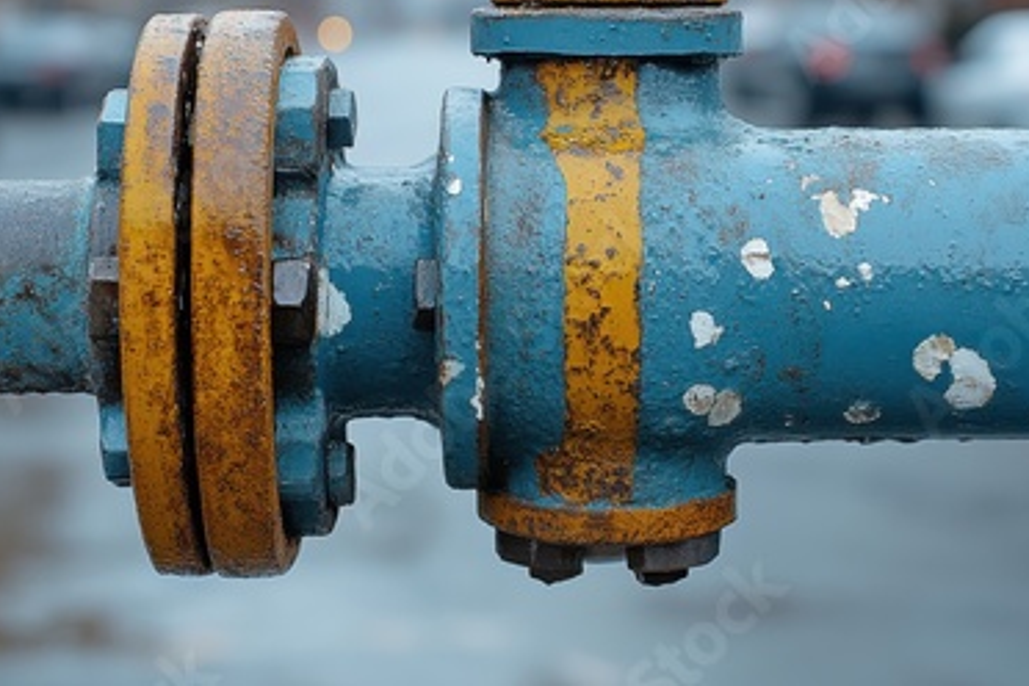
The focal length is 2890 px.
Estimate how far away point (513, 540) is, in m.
0.91
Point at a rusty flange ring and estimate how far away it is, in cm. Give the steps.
Position in the image: (236, 294)
Opposite edges: (236, 12), (236, 571)
Span in pixels = 571 - 12 = 559 px
Real span ≈ 16.3 cm
Depth = focal length * real span / span in pixels = 2890 * 16.3 / 559 = 84.3 cm
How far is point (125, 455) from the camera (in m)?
0.87
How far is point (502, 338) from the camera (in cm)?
85.3
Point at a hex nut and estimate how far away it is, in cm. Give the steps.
Position in the image: (294, 302)
Opposite edges: (291, 344), (297, 258)
Span in pixels = sqrt((297 - 291)^2 + (344 - 258)^2) = 86 px
Real span ≈ 2.5 cm
Depth = focal length * real span / span in pixels = 2890 * 2.5 / 86 = 84.0 cm
